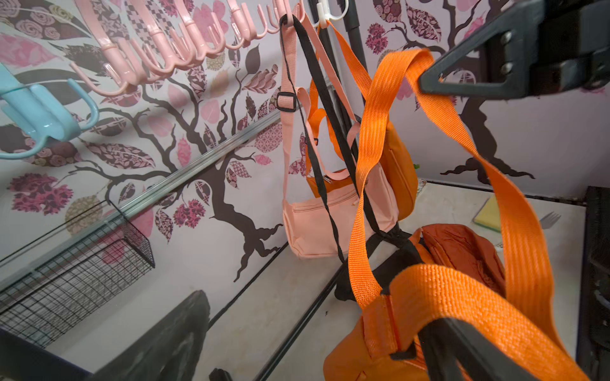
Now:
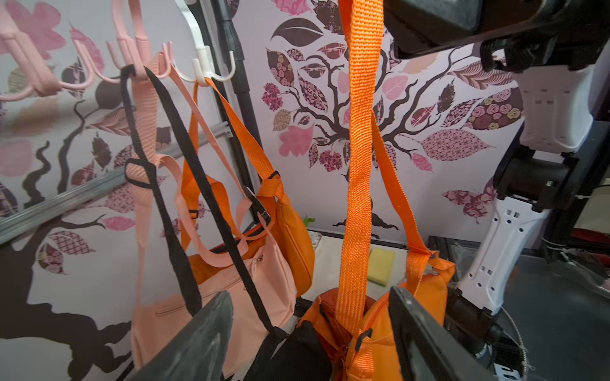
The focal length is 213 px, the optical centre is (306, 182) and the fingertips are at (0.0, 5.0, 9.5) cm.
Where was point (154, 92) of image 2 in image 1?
[295, 36]
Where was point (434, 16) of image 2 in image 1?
out of view
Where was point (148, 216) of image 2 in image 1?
[290, 132]
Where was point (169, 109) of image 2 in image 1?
[306, 46]
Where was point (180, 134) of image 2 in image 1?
[313, 64]
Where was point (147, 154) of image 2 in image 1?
[290, 87]
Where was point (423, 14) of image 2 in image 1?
out of view
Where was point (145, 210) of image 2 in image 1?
[288, 129]
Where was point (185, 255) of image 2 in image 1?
[316, 161]
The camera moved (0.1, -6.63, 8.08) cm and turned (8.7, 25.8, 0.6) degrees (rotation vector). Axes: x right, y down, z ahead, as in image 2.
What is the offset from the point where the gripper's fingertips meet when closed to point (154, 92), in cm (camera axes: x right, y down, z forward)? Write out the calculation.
Same point in image 1: (295, 36)
Lens distortion: small
Corrected for the turn = (295, 36) rotated by (-8.7, -25.8, -0.6) degrees = (194, 65)
Disparity in x = 194 - 154 = 40 px
Pixels from centre = 194 - 306 = -112 px
Depth = (focal length * move right - pixels from centre * move ahead) / disparity = (213 * 0.1 - (-112) * 8.08) / 40 = (21.3 - (-904.96)) / 40 = 926.26 / 40 = 23.2 cm
Right of the camera: about -16.7 cm
Down from the camera: about -9.2 cm
From the fingertips = (right, down, depth) - fingertips = (-16.7, -9.2, 23.2) - (0.0, 5.0, 9.5) = (-16.7, -14.2, 13.7) cm
Would closing now pinch that exact spot? no
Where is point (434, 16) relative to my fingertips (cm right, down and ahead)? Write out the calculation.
Same point in image 1: out of view, so can't triangulate
Depth by eye: about 10.9 cm
Right of the camera: about 6.5 cm
Down from the camera: about -8.0 cm
From the fingertips = (right, down, depth) - fingertips = (6.5, -8.0, 10.9) - (0.0, 5.0, 9.5) = (6.5, -13.0, 1.4) cm
Would closing now pinch that exact spot? no
